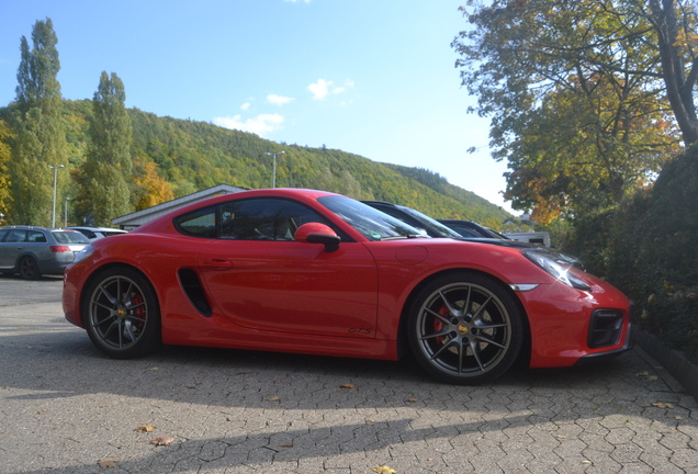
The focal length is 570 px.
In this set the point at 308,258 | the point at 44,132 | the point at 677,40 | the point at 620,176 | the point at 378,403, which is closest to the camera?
the point at 378,403

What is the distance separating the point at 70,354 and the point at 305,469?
10.6ft

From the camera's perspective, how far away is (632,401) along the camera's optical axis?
136 inches

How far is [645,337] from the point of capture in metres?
5.13

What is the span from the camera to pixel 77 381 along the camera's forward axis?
3994 mm

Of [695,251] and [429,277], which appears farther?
[695,251]

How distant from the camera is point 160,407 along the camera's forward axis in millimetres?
3396

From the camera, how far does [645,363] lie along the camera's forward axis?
4.53 meters

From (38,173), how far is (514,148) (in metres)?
46.1

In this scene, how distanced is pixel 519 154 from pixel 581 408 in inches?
726

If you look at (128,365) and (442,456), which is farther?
(128,365)

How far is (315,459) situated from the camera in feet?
8.55

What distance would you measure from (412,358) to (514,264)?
1225mm

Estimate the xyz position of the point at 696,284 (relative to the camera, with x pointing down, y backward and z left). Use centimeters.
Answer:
(40, -477, -290)

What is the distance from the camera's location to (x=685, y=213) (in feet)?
17.6

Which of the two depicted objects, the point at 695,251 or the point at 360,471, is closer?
the point at 360,471

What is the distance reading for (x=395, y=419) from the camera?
3131 millimetres

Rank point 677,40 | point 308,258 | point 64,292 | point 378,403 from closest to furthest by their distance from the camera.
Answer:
point 378,403, point 308,258, point 64,292, point 677,40

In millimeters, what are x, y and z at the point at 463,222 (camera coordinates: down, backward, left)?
(-291, -11219, -2249)

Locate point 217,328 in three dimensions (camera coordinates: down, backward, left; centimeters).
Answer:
(68, -426, 98)

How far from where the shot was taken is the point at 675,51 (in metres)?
13.9

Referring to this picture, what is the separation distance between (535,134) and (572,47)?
4.02 m

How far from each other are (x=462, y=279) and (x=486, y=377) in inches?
25.9
